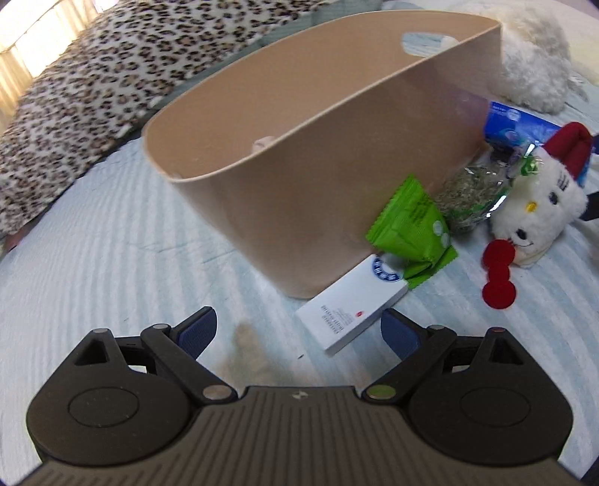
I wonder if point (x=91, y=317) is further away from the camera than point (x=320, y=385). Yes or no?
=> yes
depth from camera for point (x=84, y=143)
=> About 18.4 inches from the camera.
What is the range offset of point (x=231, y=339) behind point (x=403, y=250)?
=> My estimate is 1.2 inches.
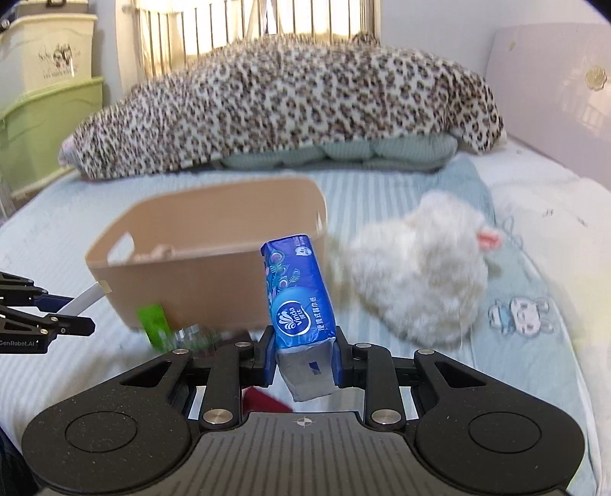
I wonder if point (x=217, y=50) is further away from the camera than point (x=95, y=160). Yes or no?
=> yes
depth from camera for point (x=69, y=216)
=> About 24.7 inches from the camera.
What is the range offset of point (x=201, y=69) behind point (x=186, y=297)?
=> My estimate is 16.2 inches.
